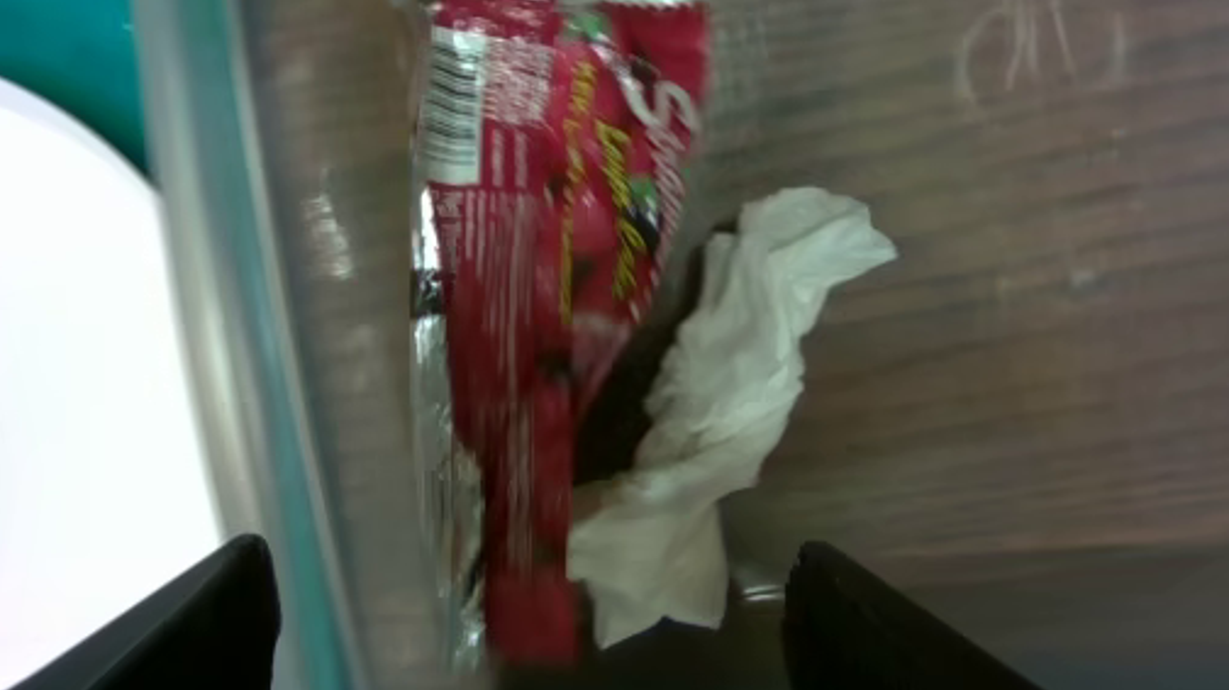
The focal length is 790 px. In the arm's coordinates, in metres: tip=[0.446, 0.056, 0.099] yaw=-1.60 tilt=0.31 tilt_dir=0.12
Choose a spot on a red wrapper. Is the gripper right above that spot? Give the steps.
Red wrapper: pixel (564, 88)
Going straight down, the gripper lands at: (544, 419)
Error right in the picture ≈ 0.003 m
Error up in the picture ≈ 0.067 m
Picture right, in the arm's axes = (cos(yaw), sin(yaw)) = (cos(-1.60), sin(-1.60)) = (-0.029, -1.000)
Picture up, in the arm's axes = (-sin(yaw), cos(yaw)) = (1.000, -0.029)
Move = error right * picture right + error up * picture up = 0.003 * (-0.029, -1.000) + 0.067 * (1.000, -0.029) = (0.067, -0.005) m
Goal = tip + move = (0.446, 0.056) + (0.067, -0.005) = (0.513, 0.051) m
Distance to move = sqrt(0.067^2 + (-0.005)^2) = 0.067 m
Lined up (within 0.02 m)? 0.067 >= 0.02, so no
